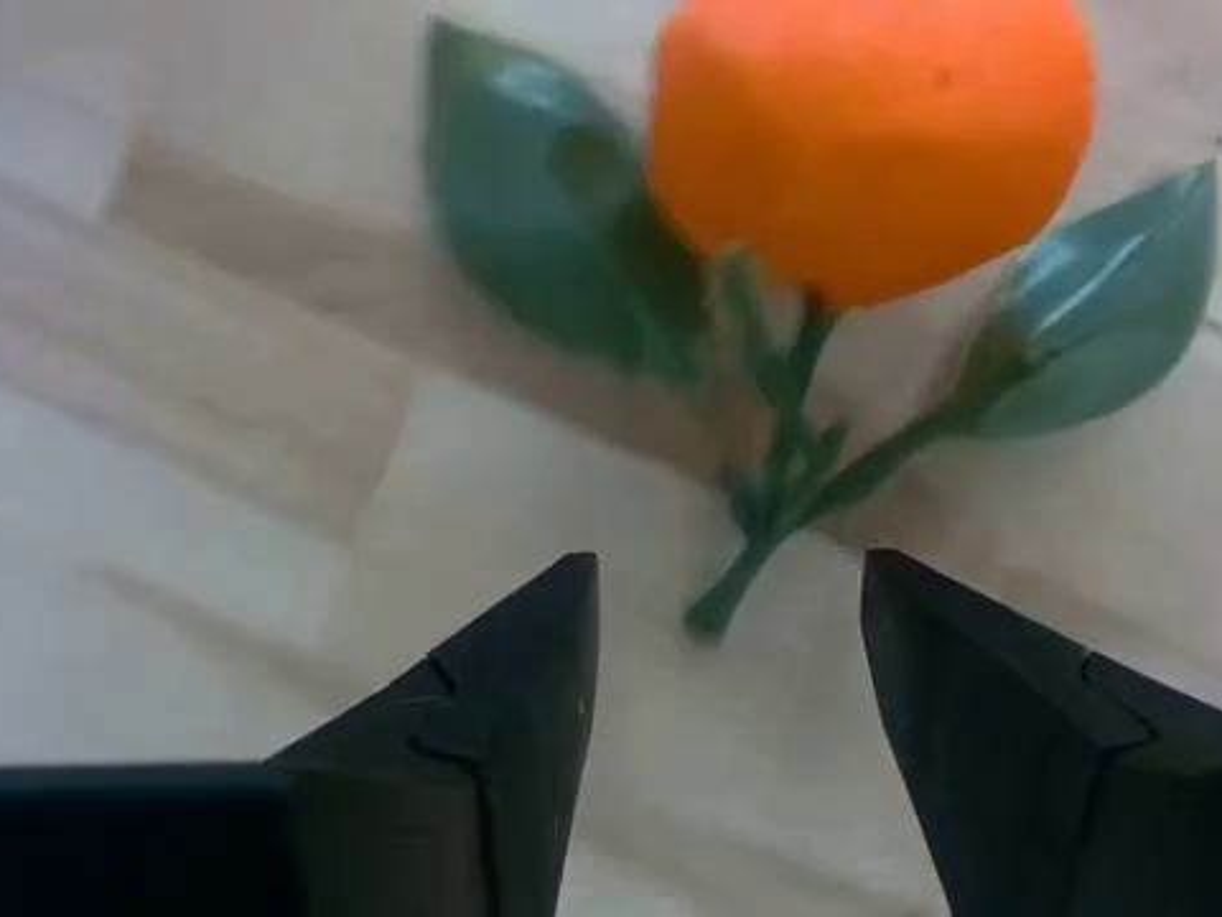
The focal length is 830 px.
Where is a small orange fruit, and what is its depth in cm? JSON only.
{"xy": [874, 123], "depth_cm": 6.6}
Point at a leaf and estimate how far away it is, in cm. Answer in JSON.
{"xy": [558, 238], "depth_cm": 10.2}
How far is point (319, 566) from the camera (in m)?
0.114
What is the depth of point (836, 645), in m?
0.115
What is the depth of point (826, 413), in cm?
11.0
